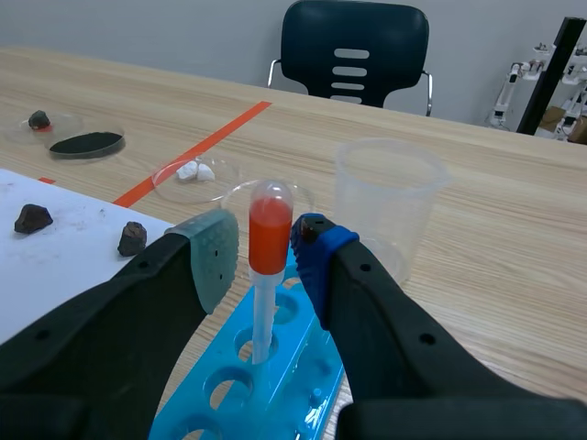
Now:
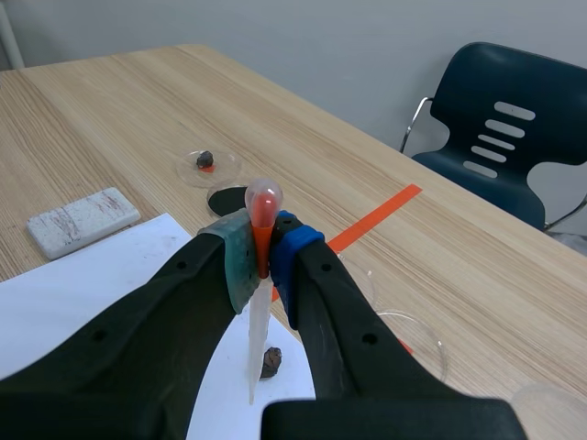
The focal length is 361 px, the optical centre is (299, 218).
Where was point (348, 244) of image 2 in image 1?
[206, 149]
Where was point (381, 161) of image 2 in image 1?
[229, 93]
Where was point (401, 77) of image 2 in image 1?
[247, 49]
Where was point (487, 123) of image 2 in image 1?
[334, 70]
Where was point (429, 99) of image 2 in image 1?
[278, 61]
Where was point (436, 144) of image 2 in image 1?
hidden
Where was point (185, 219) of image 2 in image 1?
[24, 168]
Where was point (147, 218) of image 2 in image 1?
out of view
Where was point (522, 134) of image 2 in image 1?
[365, 72]
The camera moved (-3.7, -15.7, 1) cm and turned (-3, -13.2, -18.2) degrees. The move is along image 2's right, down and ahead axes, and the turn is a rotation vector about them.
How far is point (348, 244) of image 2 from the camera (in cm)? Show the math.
Match in image 1: (206, 149)
Lens distortion: small
With the camera's turn undone = (206, 149) rotated by (3, 13.2, 18.2) degrees = (318, 119)
Disparity in y = 119 - 244 = -125 px
Pixels from centre = 119 - 218 = -99 px
Depth = (focal length * move down - pixels from centre * move ahead) / disparity = (361 * (-15.7) - (-99) * 1) / (-125) = (-5667.7 - (-99)) / (-125) = -5568.7 / (-125) = 44.5 cm
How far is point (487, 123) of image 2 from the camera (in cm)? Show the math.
Match in image 1: (334, 70)
Lens distortion: small
With the camera's turn undone = (334, 70) rotated by (3, 13.2, 18.2) degrees = (475, 71)
Disparity in y = 71 - 123 = -52 px
Pixels from centre = 71 - 218 = -147 px
Depth = (focal length * move down - pixels from centre * move ahead) / disparity = (361 * (-15.7) - (-147) * 1) / (-52) = (-5667.7 - (-147)) / (-52) = -5520.7 / (-52) = 106.2 cm
